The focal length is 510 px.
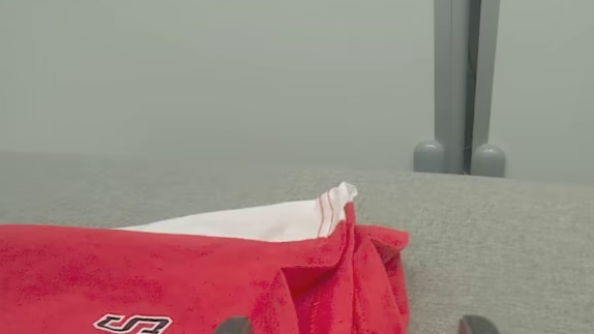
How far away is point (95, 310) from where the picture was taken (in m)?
0.20

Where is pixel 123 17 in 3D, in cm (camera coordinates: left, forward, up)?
(22.9, 75.4, 19.2)

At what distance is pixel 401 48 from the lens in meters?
0.62

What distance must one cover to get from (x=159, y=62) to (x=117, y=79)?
8.9cm

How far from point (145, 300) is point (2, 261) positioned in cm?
6.6

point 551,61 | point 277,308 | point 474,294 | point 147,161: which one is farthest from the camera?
point 551,61

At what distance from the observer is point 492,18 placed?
22.20 inches

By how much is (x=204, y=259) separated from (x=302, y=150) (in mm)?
541

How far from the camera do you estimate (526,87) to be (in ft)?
1.89

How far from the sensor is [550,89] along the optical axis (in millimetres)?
567

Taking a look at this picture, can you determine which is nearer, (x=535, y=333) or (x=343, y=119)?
(x=535, y=333)

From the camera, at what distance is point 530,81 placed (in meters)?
0.57

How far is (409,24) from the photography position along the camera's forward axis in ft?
1.98

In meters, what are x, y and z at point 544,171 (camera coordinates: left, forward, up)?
(-0.297, 0.606, -0.002)

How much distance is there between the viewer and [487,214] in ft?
0.88

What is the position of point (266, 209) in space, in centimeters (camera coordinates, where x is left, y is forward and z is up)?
(1.5, 23.4, -1.9)

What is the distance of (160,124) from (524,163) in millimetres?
528

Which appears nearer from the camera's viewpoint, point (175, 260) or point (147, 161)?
point (175, 260)

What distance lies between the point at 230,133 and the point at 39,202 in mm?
436

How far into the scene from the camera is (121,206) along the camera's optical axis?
13.03 inches

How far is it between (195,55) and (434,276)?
23.16 inches

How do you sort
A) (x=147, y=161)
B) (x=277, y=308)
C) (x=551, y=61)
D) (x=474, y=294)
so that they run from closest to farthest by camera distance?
(x=277, y=308), (x=474, y=294), (x=147, y=161), (x=551, y=61)

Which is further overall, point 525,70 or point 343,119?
point 343,119
